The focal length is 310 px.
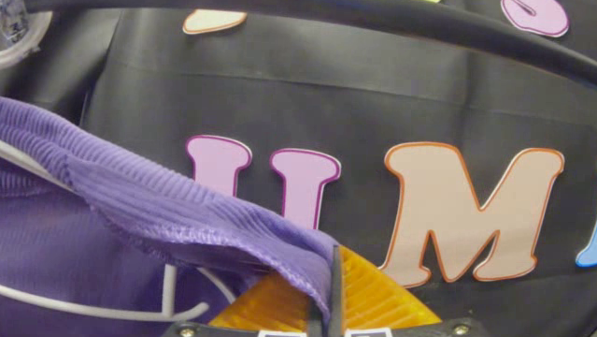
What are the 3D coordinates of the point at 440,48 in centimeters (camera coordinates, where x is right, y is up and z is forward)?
(25.4, 23.7, 44.7)

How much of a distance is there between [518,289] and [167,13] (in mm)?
1058

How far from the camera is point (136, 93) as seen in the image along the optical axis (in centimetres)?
58.7

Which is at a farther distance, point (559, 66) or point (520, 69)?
point (520, 69)

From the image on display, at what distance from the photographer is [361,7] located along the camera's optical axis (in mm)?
85

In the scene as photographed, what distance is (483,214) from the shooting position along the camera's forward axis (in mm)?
425

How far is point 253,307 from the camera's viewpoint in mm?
97

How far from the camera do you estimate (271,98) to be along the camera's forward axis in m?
0.51

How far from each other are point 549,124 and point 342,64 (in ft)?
1.36

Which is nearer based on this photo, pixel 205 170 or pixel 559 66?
pixel 559 66

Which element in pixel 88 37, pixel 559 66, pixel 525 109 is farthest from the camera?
pixel 88 37

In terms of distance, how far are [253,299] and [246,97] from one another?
47.4cm

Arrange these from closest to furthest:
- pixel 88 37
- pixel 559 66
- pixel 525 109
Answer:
pixel 559 66
pixel 525 109
pixel 88 37

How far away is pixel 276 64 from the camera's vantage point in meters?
0.51

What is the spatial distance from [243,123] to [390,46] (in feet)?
1.02

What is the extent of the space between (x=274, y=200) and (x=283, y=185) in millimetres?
35

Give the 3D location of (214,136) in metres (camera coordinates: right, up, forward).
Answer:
(-0.158, 0.064, 0.538)

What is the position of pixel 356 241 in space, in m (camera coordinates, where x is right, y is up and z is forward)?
(0.094, -0.142, 0.481)

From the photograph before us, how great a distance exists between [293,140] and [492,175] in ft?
1.14

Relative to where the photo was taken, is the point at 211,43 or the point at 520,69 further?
the point at 211,43

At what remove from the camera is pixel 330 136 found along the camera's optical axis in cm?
48.5

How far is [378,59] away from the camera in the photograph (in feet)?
1.54

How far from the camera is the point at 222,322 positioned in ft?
0.29
